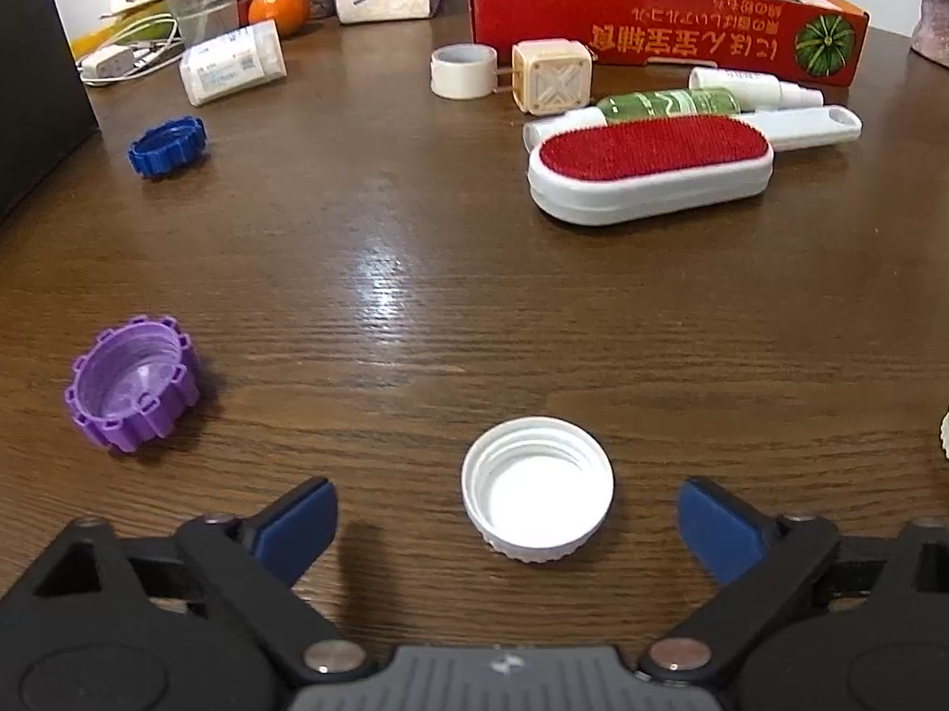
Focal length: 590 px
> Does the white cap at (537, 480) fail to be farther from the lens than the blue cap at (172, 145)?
yes
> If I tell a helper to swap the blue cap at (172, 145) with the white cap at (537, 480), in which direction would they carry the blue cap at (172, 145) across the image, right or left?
right
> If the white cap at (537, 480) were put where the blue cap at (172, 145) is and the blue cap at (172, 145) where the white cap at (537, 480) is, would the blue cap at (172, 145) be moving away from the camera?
no
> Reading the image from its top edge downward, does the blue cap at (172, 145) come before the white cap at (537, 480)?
yes
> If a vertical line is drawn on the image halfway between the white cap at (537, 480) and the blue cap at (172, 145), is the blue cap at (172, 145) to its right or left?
left
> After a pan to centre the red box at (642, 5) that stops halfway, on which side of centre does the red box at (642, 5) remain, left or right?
right
